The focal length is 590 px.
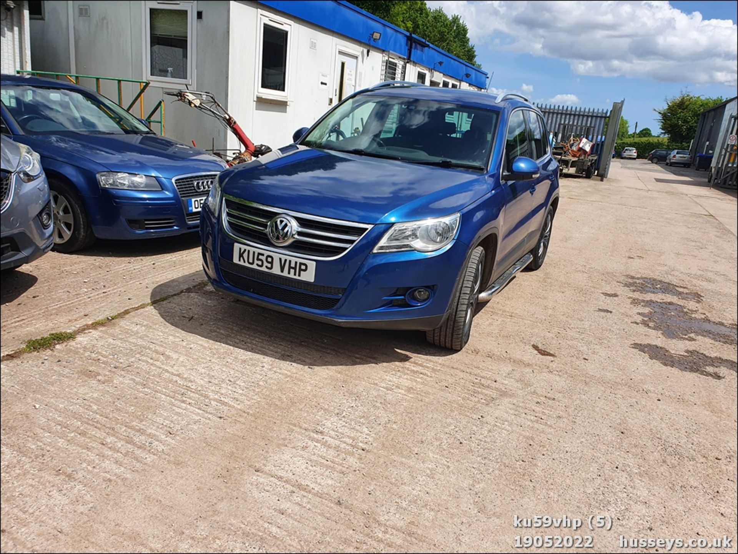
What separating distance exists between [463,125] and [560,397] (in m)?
2.23

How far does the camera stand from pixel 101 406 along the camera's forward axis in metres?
2.89

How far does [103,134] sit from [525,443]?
5133 millimetres

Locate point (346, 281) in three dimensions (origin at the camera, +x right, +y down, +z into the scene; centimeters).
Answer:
(-13, 2, 340)

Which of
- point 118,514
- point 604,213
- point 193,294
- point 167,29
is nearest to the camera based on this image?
point 118,514

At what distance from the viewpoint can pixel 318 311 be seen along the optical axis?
351 cm

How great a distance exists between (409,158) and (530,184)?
1.34 metres

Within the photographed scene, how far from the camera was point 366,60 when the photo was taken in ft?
48.3

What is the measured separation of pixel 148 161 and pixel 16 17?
185 cm

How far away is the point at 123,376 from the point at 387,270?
1.57 meters

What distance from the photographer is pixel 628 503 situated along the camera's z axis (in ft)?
8.13

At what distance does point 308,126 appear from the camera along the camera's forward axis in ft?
43.8

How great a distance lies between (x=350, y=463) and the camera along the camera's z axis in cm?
272

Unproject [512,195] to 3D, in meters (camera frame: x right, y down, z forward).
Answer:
(1.11, -0.63, 4.54)

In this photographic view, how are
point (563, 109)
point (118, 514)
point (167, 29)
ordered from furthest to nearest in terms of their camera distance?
point (563, 109) → point (167, 29) → point (118, 514)

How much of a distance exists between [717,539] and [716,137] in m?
50.5

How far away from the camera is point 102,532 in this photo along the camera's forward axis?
6.88 ft

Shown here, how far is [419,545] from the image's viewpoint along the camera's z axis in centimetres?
224

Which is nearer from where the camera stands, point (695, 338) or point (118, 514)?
point (118, 514)

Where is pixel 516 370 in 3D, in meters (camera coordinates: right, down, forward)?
(0.98, 0.62, 3.90)

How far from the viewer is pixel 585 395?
356 cm

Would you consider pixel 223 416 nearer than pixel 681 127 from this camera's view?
Yes

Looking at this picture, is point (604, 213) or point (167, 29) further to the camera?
point (604, 213)
